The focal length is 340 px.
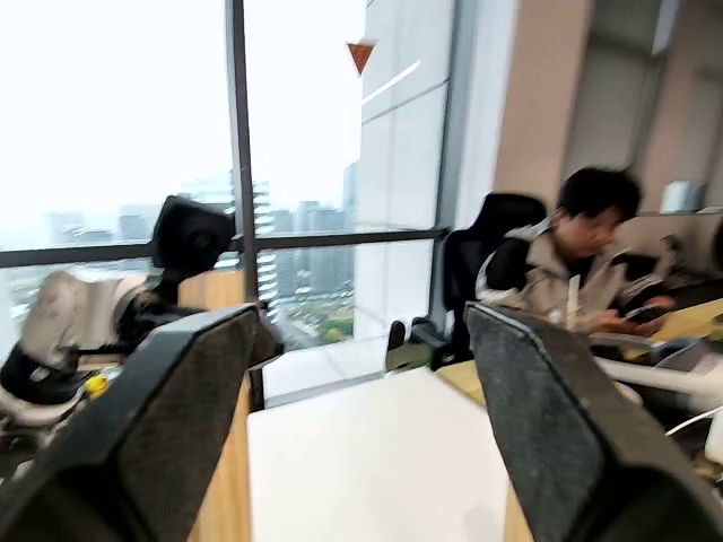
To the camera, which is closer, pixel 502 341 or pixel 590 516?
pixel 590 516

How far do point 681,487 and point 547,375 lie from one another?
0.022m

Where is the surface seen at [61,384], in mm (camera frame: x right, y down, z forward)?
(-255, 79, 292)

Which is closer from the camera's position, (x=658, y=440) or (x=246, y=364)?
(x=658, y=440)

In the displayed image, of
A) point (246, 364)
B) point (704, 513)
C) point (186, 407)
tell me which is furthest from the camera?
point (246, 364)

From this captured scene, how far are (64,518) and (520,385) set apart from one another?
8.0 cm

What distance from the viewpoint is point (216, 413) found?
0.077 m

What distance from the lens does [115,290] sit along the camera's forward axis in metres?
0.276

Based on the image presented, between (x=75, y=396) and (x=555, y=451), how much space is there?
0.381 metres

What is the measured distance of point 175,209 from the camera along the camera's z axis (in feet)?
0.826

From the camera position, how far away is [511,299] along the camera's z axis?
1.105 m

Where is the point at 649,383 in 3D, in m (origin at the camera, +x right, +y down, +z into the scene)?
(0.487, 0.155, 0.580)

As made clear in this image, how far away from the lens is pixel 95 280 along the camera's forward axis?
0.284 metres

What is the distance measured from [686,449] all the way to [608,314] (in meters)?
0.460

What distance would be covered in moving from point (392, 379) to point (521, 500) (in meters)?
0.684

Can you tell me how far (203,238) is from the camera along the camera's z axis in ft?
0.869

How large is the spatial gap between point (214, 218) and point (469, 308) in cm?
23.0

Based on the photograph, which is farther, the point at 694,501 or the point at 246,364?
the point at 246,364

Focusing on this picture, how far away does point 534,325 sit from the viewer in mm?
72

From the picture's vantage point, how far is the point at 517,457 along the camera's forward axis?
0.234ft

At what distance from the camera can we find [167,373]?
0.063m

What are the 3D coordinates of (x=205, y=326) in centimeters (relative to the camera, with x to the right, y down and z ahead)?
(-3.4, 0.8, 7.5)

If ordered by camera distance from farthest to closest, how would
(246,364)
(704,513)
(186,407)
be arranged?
(246,364), (186,407), (704,513)
